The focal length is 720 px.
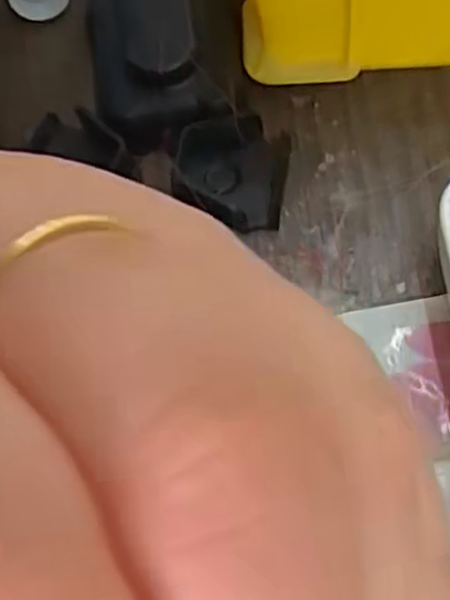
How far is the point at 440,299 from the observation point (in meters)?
0.229

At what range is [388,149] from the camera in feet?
0.822

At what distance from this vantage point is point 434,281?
23.2cm

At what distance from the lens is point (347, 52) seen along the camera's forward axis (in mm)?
254

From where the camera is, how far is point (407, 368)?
8.78 inches

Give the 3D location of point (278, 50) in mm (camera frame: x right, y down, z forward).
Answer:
(20, -90, 255)

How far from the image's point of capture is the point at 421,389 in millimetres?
220

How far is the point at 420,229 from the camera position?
23.9 cm

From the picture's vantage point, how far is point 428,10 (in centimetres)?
22.4

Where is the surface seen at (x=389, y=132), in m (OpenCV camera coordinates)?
(0.060, -0.061, 0.253)

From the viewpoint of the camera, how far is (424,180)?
0.244 m

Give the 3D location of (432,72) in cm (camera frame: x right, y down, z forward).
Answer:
(7.9, -8.7, 26.0)
